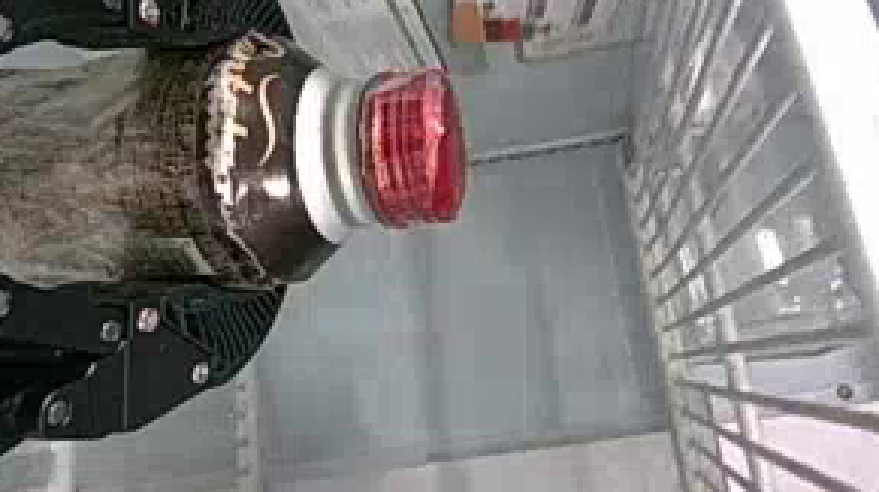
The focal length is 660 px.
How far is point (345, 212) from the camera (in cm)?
13.9
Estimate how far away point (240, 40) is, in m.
0.143
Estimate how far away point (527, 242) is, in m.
0.461
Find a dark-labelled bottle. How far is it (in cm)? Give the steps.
Pixel: (182, 164)
Endpoints: (206, 49), (206, 276)
Size in pixels = 276 − 49 = 227 px
True size ≈ 4.8 cm
Distance = focal length × true size ÷ size in pixels = 660 × 4.8 ÷ 227 = 14.0 cm
